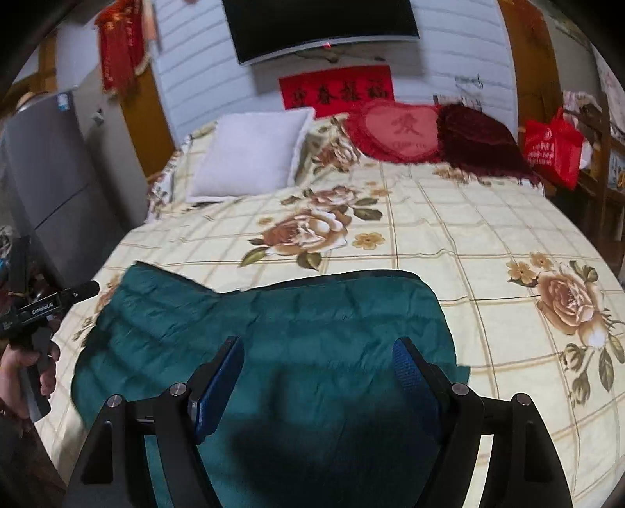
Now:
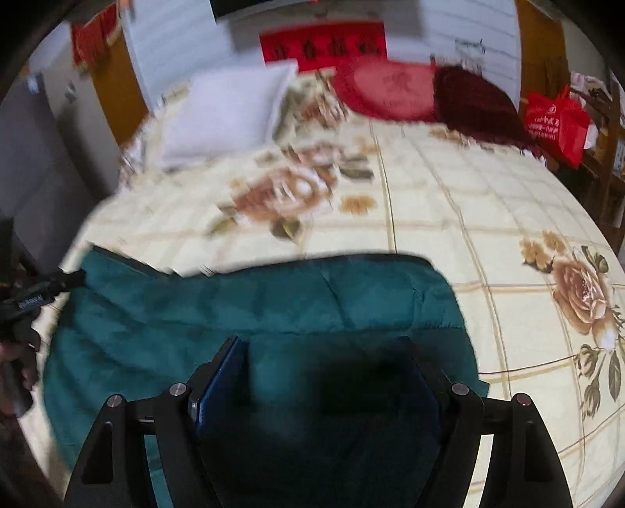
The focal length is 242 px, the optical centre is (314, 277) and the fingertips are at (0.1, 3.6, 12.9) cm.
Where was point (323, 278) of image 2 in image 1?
[341, 288]
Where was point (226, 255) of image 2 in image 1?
[257, 280]
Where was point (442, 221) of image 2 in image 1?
[438, 251]
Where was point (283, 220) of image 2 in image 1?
[306, 253]
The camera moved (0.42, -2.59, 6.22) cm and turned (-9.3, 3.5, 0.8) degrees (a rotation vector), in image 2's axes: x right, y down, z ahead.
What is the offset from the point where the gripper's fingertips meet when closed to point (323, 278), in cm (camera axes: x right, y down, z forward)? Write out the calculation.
Same point in image 1: (341, 288)
Lens distortion: small
With the camera's turn undone = (341, 288) rotated by (9.3, -3.5, -0.8) degrees = (326, 248)
Parallax in y = 248 - 278 = -30 px
Pixels from centre = 248 - 277 = -29 px
Depth = (focal length · move down - pixels from centre · move ahead) / parallax = (242 · (-2.59) - (-29) · 6.22) / (-30) = (-626.78 - (-180.38)) / (-30) = -446.4 / (-30) = 14.9 cm
Right of the camera = (x - centre x) · depth / focal length = (323 - 314) · 14.9 / 242 = 0.6 cm
Down from the camera = (y - centre y) · depth / focal length = (278 - 277) · 14.9 / 242 = 0.1 cm
From the fingertips = (right, down, depth) - fingertips = (0.6, 0.1, 14.9) - (0.1, 3.6, 12.9) = (0.5, -3.5, 2.0) cm
Between the fingers? no
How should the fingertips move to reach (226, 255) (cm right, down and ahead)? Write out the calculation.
Same point in image 1: (257, 280)
Lens distortion: too large to triangulate
Depth by eye ≈ 30.4 cm
Right of the camera ≈ -11.6 cm
Down from the camera ≈ -2.9 cm
From the fingertips = (right, down, depth) - fingertips = (-11.6, -2.9, 30.4) - (0.1, 3.6, 12.9) = (-11.7, -6.5, 17.5) cm
Between the fingers? no
